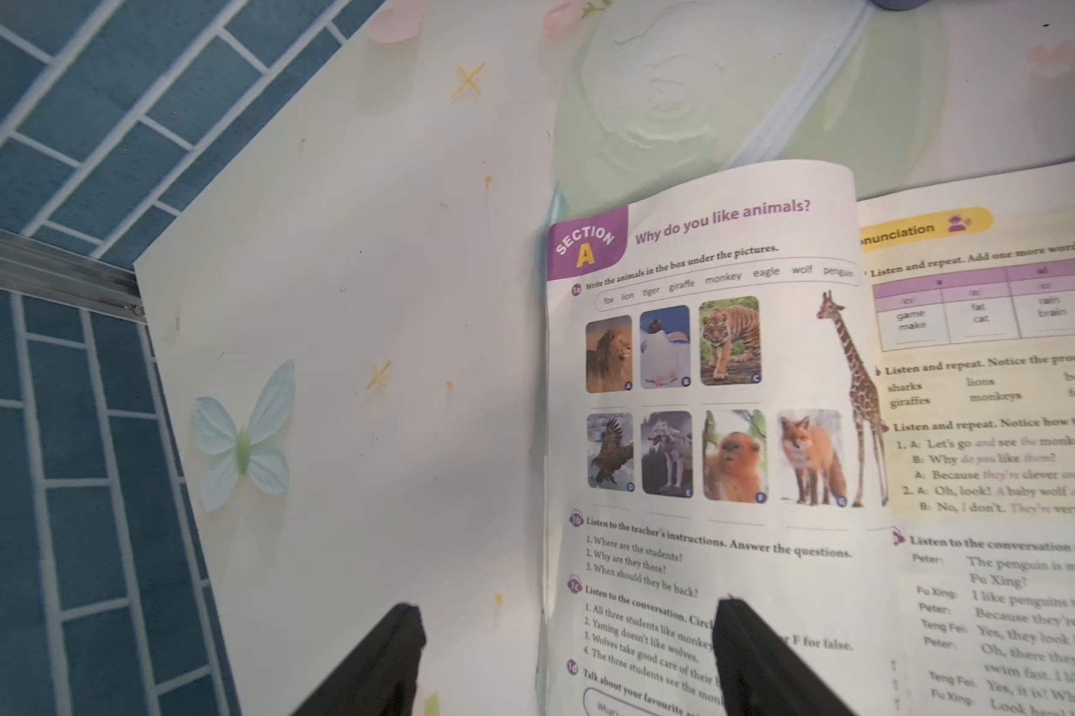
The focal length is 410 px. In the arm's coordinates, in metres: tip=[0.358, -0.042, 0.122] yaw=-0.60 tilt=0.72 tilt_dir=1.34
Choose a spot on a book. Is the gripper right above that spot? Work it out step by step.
Book: at (860, 434)
Where the gripper would land: (636, 525)
Gap right in the image ~ 0.091 m
Gap up in the image ~ 0.038 m
Image right, in the arm's axes = (cos(yaw), sin(yaw)) = (cos(-0.60), sin(-0.60)) = (0.825, -0.565)
Image up, in the arm's axes = (-sin(yaw), cos(yaw)) = (0.565, 0.825)
Move = gap right * image right + gap up * image up = 0.091 * (0.825, -0.565) + 0.038 * (0.565, 0.825) = (0.097, -0.020) m
New position = tip + move = (0.358, -0.042) + (0.097, -0.020) = (0.455, -0.062) m
Distance to move = sqrt(0.097**2 + (-0.020)**2) = 0.099 m
Lined up (within 0.02 m)? 0.099 >= 0.02, so no
